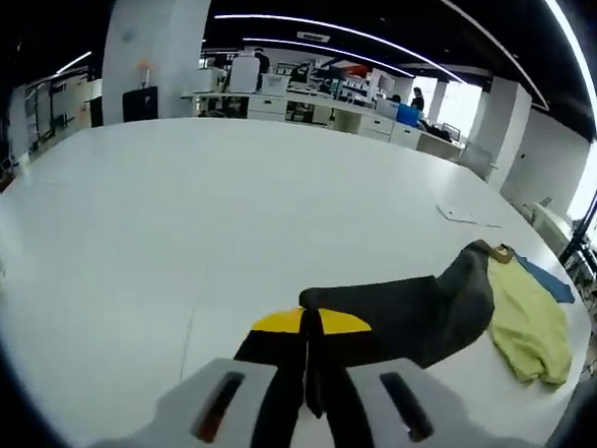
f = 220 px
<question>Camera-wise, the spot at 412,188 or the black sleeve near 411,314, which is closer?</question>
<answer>black sleeve near 411,314</answer>
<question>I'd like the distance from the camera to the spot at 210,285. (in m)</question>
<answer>0.197</answer>
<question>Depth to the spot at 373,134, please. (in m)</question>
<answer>2.103</answer>
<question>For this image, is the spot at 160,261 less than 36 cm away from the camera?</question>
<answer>Yes.</answer>
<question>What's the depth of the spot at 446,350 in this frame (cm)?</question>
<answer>16.0</answer>
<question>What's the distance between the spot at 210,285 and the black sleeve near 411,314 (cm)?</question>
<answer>21.4</answer>
